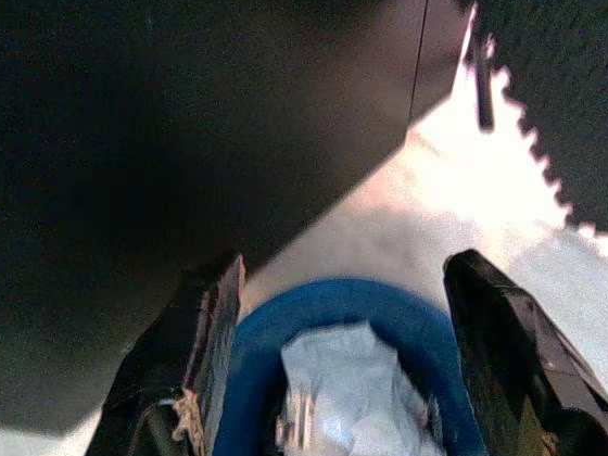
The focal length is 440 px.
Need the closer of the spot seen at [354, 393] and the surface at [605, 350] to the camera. the spot seen at [354, 393]
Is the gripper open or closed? It's open.
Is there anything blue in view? Yes, a round blue object.
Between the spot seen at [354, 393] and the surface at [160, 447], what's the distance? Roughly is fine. 46 cm
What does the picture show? Two dark gripper fingers are on either side of a round blue object with crumpled whitish material in it, on a pale surface beside a large dark panel.
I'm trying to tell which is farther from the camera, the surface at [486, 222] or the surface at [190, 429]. the surface at [486, 222]
